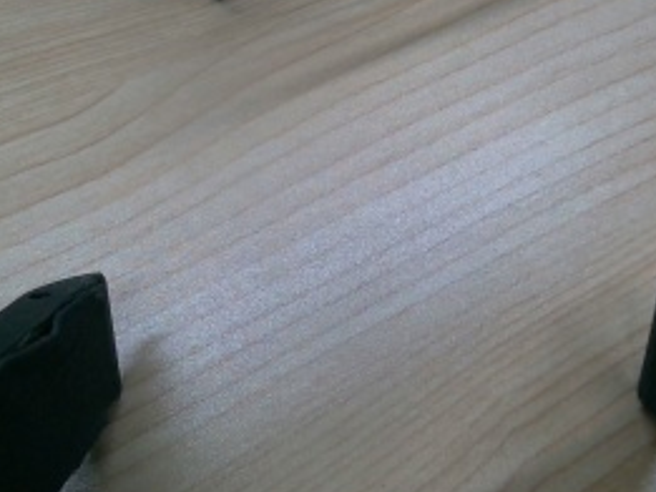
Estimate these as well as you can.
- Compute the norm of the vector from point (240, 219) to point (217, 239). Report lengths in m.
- 0.006 m
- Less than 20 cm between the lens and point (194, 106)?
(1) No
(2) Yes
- 2
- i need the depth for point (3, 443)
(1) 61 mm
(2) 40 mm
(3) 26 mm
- 1
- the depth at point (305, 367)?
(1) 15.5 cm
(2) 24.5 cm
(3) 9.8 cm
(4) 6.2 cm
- 3
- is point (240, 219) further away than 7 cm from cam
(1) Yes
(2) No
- 1
